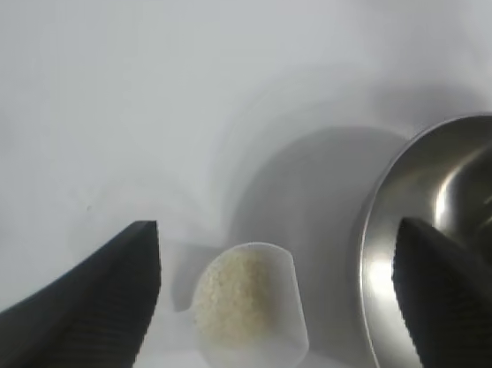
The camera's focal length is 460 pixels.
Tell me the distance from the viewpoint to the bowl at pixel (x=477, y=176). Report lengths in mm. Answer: About 375 millimetres
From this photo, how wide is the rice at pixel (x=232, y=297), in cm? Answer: About 5.3 centimetres
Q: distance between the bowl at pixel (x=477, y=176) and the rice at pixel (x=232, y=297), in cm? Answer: About 21.8 centimetres
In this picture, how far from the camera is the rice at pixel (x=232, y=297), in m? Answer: About 0.311 metres
